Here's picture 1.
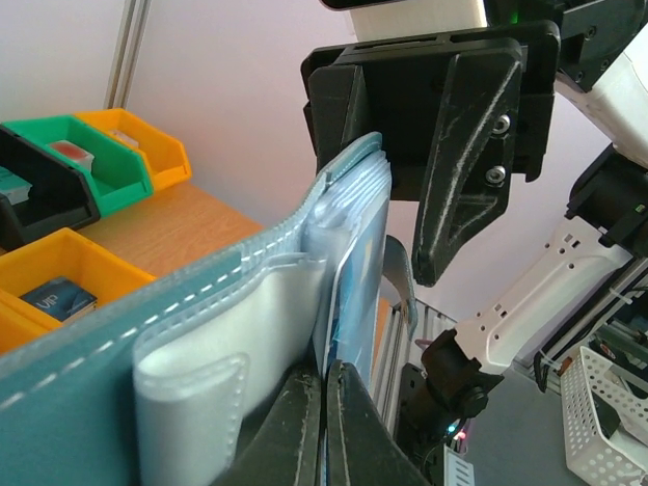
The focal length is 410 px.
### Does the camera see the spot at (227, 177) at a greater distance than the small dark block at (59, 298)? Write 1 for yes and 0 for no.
1

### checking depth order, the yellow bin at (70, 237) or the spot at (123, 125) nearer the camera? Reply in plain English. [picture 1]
The yellow bin at (70, 237) is nearer the lens.

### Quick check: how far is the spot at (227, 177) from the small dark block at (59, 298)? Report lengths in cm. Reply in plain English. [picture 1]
The distance is about 44.7 cm.

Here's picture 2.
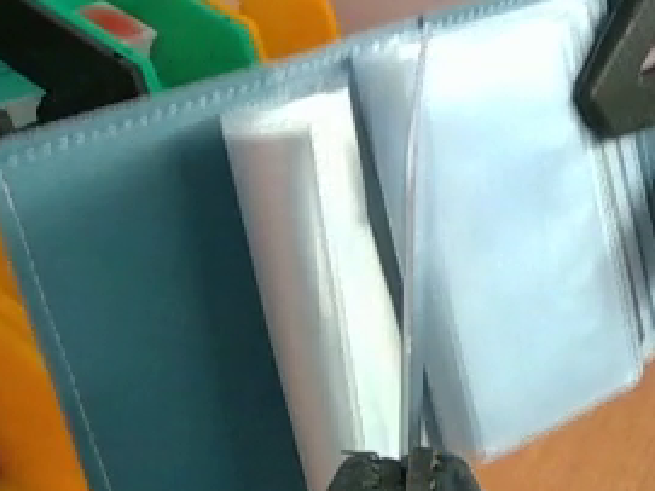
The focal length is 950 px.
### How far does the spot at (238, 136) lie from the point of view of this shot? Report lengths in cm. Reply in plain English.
The depth is 17.1 cm.

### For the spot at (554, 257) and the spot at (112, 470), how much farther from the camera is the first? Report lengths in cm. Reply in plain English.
Depth difference is 3.4 cm.

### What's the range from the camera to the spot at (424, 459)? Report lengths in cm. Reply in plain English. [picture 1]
The depth is 50.6 cm.

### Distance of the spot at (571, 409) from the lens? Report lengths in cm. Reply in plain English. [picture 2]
22.8 cm from the camera.

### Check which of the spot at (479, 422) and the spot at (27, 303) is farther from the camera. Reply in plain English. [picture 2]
The spot at (479, 422), it's more distant.

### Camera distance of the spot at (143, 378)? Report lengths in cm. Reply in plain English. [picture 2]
Its depth is about 18.8 cm.

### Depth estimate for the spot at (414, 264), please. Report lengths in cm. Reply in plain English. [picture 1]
11.4 cm or so.

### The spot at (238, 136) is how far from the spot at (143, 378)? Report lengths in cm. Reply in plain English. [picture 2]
5.2 cm

